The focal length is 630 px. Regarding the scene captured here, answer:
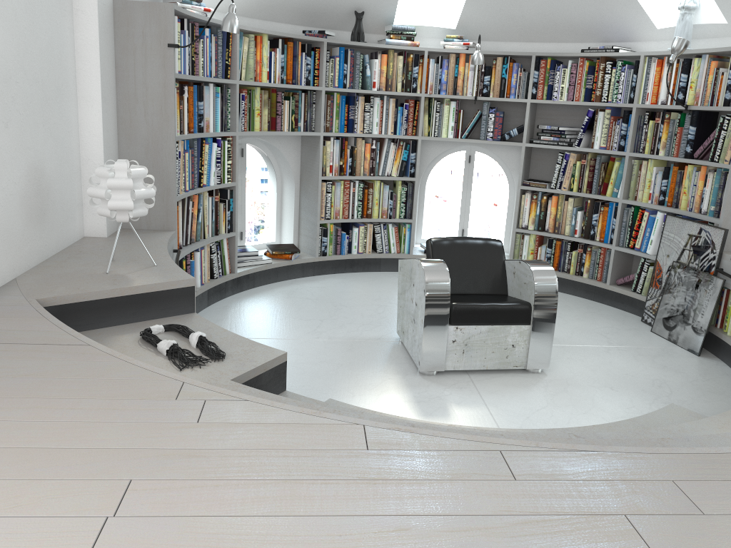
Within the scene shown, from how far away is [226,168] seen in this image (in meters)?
4.75

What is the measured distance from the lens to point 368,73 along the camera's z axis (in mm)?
5545

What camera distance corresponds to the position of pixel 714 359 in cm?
426

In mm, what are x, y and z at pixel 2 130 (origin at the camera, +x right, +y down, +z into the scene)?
(-1543, -531, 2689)

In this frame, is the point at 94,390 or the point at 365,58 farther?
the point at 365,58

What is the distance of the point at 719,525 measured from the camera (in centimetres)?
138

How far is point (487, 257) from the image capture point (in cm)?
418

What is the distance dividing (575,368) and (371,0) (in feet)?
11.3

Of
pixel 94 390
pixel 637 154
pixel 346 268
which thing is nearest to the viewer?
pixel 94 390

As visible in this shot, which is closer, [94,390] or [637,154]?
[94,390]

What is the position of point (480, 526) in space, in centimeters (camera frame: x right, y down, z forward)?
(24, 57, 133)

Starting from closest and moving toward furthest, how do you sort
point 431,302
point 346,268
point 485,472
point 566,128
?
point 485,472 → point 431,302 → point 566,128 → point 346,268

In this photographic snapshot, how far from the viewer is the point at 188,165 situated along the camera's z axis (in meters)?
4.24

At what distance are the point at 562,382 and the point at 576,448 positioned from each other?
2201mm

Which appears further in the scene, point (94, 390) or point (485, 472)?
point (94, 390)

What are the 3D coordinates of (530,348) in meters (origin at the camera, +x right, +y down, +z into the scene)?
(0.99, 0.56, 3.80)

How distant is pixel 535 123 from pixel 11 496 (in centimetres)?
535

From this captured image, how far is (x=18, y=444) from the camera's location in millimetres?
1539

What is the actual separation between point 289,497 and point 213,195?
3.61 m

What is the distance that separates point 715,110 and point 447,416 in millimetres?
3106

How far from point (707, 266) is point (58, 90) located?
4.21 metres

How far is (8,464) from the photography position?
1454 mm

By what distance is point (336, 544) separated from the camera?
1.25 m
